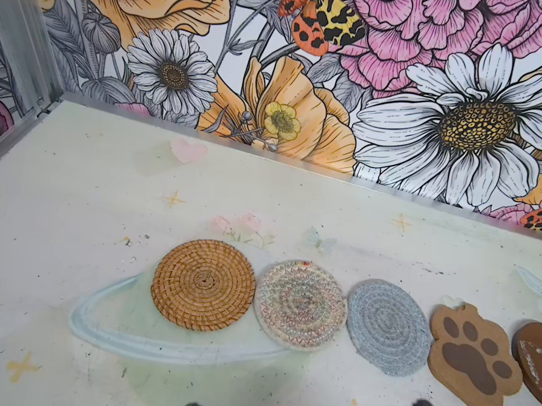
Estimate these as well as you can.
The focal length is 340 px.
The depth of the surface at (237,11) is 0.456 metres.
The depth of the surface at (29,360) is 0.306 metres.
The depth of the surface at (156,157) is 0.497 metres.
